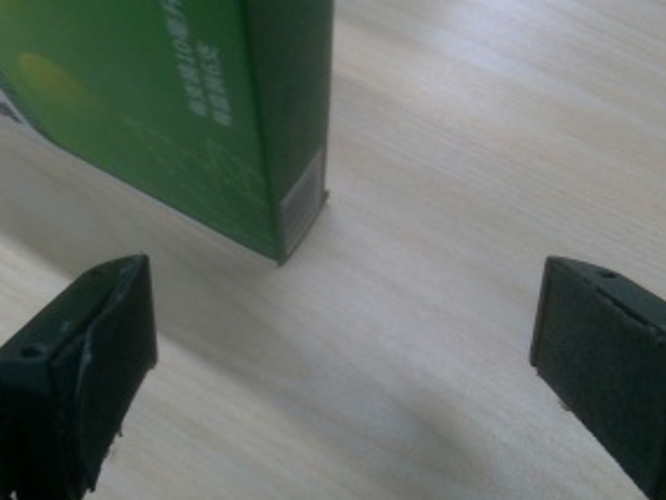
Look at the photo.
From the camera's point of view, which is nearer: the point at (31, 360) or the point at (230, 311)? The point at (31, 360), it seems.
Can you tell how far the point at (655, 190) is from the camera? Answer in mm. Its depth is about 158 mm.
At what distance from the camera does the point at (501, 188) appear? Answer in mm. The depth is 158 mm.
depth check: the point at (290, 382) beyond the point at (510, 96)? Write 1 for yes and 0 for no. 0
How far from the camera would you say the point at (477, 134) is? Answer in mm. Estimated at 165 mm.
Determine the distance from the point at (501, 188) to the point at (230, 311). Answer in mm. I get 89 mm.
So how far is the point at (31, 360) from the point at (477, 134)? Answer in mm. Just about 144 mm.
